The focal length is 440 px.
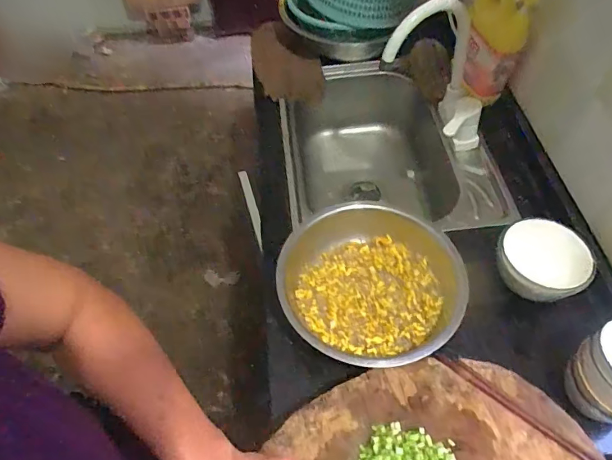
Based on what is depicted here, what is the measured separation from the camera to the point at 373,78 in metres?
1.063

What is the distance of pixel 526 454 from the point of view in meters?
0.516

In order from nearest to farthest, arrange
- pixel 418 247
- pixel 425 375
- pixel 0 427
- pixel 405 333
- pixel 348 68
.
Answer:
1. pixel 0 427
2. pixel 425 375
3. pixel 405 333
4. pixel 418 247
5. pixel 348 68

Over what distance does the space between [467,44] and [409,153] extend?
39.2cm

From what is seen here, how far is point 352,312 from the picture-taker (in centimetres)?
68.5

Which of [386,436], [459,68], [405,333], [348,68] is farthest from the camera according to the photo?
[348,68]

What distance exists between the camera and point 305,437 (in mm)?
532

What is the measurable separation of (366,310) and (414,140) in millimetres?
674

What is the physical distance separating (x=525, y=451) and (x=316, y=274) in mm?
368

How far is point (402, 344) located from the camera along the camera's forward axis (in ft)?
2.118

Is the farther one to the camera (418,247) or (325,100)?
(325,100)

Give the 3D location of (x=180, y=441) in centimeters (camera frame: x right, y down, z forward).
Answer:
(-10.6, 17.9, 36.7)

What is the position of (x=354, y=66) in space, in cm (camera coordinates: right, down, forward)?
(11.5, -38.6, 103.6)

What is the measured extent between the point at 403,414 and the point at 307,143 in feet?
2.663

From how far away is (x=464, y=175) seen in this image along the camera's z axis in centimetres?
88.5

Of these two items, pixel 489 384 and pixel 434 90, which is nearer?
pixel 489 384

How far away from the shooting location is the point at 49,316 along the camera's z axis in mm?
340

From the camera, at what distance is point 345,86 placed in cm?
109.6

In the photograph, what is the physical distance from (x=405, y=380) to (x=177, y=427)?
308 millimetres

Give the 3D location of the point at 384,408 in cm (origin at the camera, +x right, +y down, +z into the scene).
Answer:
(9.9, 22.6, 55.4)

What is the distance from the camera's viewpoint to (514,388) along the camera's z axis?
560 mm

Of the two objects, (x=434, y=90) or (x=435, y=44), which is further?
(x=434, y=90)

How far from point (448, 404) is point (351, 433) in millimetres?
128
